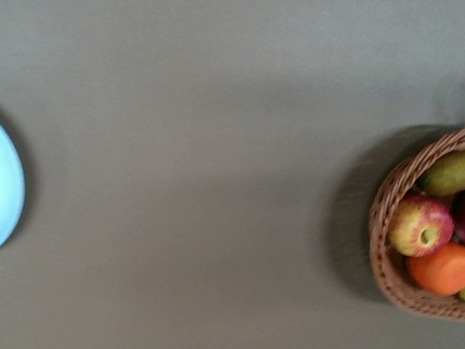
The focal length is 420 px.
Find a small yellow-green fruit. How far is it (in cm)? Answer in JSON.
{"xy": [456, 170], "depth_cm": 46.1}
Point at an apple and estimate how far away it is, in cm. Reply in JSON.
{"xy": [421, 230], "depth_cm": 47.3}
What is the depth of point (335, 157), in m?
0.504
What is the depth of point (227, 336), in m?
0.572
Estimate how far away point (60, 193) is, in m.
0.467
